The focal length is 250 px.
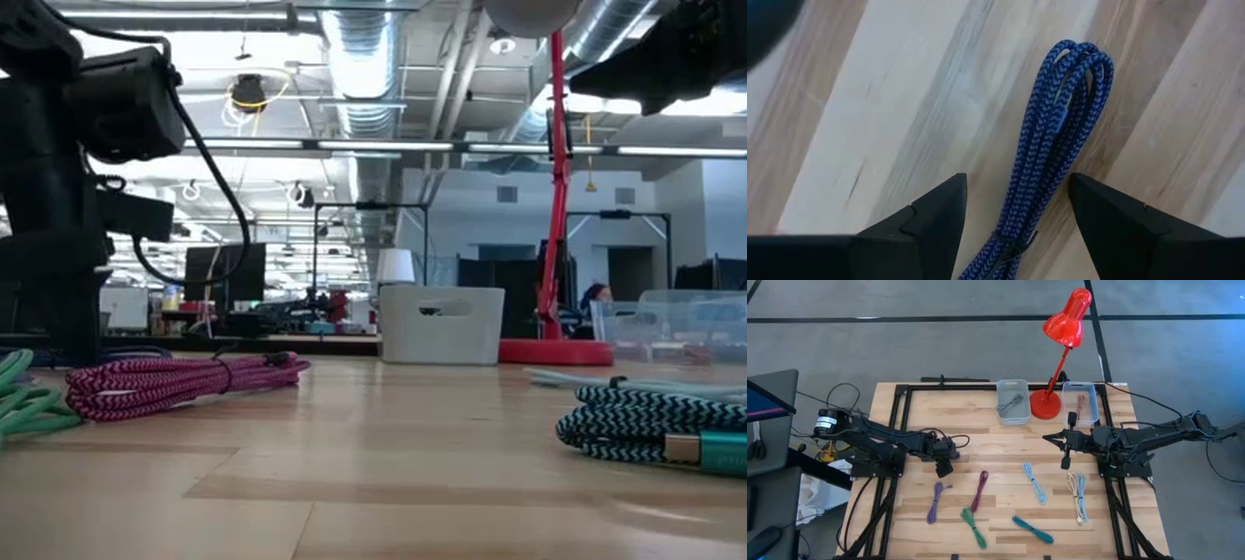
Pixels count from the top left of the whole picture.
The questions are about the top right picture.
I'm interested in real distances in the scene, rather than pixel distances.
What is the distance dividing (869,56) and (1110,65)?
0.104 m

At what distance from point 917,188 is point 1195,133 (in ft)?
0.397

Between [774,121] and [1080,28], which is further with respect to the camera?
[774,121]

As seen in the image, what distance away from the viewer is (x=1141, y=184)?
0.105 meters

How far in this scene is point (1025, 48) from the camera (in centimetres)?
10.6

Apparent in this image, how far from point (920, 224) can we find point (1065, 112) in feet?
0.214

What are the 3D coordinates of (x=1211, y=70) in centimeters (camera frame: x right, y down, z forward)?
(8.4, -2.8, 9.7)

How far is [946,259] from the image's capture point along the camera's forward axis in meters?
0.079

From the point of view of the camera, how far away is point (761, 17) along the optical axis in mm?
119

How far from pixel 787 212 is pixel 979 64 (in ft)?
0.406

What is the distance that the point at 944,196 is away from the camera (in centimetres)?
8.0

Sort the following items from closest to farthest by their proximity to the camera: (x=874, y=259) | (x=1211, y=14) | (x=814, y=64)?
(x=874, y=259), (x=1211, y=14), (x=814, y=64)

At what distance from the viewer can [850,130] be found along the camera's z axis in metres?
0.119

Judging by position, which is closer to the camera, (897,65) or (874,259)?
(874,259)

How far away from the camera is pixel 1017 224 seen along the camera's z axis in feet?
0.340

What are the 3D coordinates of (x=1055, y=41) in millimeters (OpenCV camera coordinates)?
(24, -42, 104)

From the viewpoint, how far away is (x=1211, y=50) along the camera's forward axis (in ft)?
0.317
